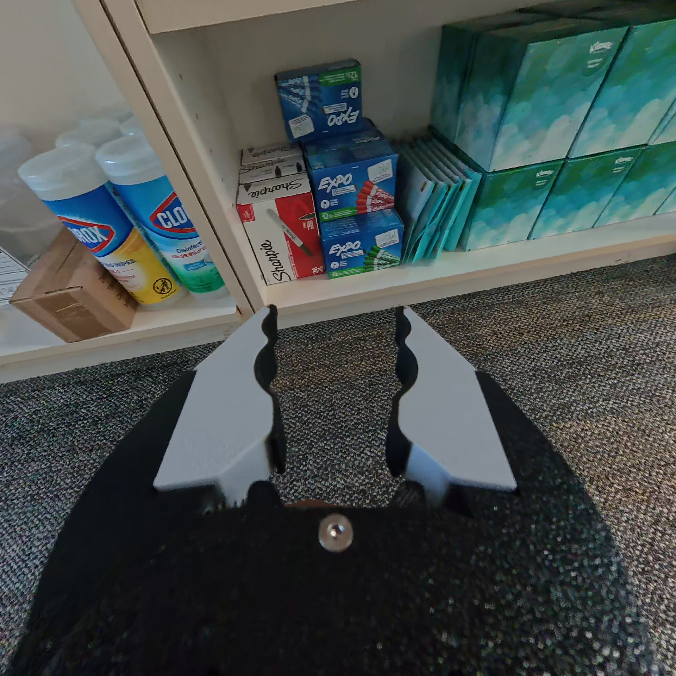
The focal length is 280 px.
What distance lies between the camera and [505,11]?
1.442 feet

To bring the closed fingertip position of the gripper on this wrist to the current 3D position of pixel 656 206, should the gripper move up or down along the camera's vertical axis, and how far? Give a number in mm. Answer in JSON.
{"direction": "up", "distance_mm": 216}

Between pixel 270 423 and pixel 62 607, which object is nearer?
pixel 62 607

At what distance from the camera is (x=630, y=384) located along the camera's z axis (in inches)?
17.54

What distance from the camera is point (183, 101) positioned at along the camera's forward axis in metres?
0.268

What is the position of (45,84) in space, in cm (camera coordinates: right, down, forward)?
(-43.4, -37.5, 42.0)

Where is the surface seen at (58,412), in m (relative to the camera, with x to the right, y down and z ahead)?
(-0.514, 0.137, 0.521)

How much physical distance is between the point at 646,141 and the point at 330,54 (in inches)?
19.02

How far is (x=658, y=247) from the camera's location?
572mm

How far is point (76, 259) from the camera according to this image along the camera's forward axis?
0.412 meters

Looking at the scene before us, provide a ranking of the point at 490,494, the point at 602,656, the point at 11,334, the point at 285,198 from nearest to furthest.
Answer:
the point at 602,656, the point at 490,494, the point at 285,198, the point at 11,334

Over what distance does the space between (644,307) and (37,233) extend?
3.423 feet

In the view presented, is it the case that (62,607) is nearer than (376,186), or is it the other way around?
(62,607)

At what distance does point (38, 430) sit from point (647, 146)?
3.522 feet

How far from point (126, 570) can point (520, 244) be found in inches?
24.23

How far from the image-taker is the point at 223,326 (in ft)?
1.810

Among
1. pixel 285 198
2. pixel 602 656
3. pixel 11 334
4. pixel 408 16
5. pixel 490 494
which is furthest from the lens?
pixel 11 334

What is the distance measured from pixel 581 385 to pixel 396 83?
0.588 metres

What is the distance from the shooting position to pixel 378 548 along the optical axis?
0.048 meters

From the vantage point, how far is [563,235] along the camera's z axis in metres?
0.507

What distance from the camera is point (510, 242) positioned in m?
0.507

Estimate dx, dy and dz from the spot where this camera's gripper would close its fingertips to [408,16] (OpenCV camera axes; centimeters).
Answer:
(10.7, -47.3, 27.7)

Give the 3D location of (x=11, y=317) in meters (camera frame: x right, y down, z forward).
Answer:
(-0.566, -0.036, 0.491)

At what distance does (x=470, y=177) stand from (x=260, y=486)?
49.8 centimetres

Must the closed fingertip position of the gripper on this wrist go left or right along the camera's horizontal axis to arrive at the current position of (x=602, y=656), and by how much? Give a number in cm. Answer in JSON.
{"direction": "right", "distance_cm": 3.6}

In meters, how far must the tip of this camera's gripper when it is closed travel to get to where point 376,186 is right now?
0.367
